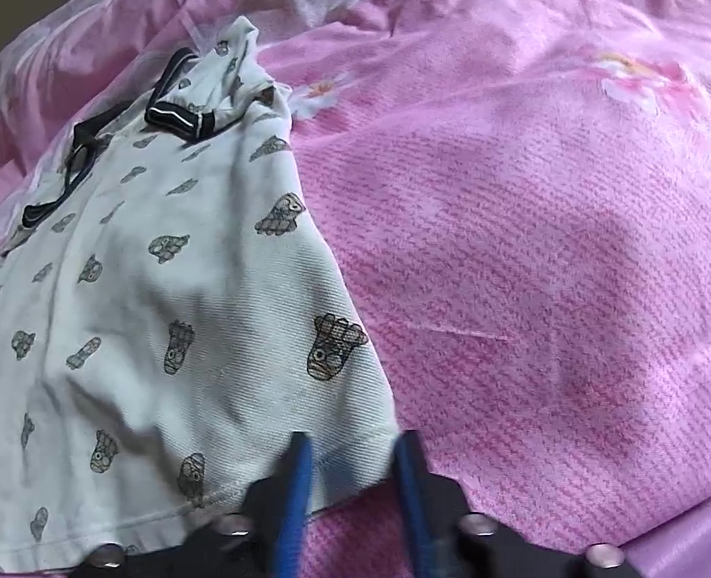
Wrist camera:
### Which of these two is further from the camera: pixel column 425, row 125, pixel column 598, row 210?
pixel column 425, row 125

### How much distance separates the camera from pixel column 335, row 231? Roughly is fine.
15 cm

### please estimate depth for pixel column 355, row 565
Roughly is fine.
10 cm

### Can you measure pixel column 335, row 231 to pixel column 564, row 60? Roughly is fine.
15 cm

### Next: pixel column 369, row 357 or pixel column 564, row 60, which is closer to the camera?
pixel column 369, row 357

